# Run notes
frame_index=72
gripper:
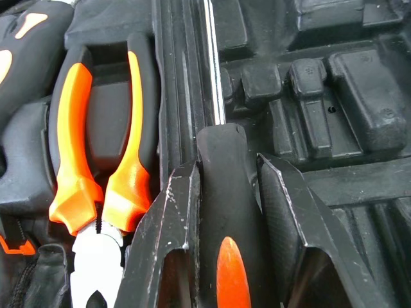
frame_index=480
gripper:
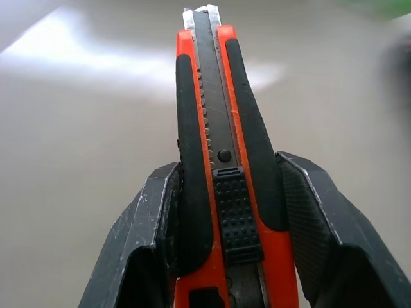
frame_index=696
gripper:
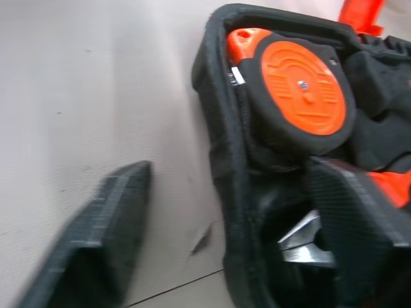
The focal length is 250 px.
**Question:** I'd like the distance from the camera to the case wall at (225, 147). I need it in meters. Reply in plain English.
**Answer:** The case wall at (225, 147) appears at a camera distance of 0.093 meters.

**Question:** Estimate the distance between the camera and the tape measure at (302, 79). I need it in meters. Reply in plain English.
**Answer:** The distance from the camera to the tape measure at (302, 79) is 0.105 meters.

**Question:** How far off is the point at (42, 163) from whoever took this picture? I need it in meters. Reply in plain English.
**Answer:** In camera coordinates, the point at (42, 163) has a depth of 0.092 meters.

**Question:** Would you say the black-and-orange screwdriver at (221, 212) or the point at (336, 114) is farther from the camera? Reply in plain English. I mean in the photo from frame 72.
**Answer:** Depth comparison of the black-and-orange screwdriver at (221, 212) and the point at (336, 114): the farther is the point at (336, 114).

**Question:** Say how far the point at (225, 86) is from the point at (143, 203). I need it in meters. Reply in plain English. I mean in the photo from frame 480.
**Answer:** Measured in 3D, the distance from the point at (225, 86) to the point at (143, 203) is 0.063 meters.

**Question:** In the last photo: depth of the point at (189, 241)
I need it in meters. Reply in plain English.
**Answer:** The z-distance from the camera to the point at (189, 241) is 0.097 meters.

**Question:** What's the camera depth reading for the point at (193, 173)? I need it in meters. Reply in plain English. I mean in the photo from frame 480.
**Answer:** From where the picture was taken, the point at (193, 173) is about 0.087 meters away.

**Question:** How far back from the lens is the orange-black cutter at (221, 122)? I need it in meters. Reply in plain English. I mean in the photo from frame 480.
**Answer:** The orange-black cutter at (221, 122) is at a depth of 0.100 meters.

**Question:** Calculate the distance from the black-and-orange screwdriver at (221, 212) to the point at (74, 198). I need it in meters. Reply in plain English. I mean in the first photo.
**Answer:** The vector from the black-and-orange screwdriver at (221, 212) to the point at (74, 198) has a length of 0.058 meters.

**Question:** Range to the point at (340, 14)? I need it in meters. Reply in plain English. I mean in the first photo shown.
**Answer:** The distance from the camera to the point at (340, 14) is 0.123 meters.

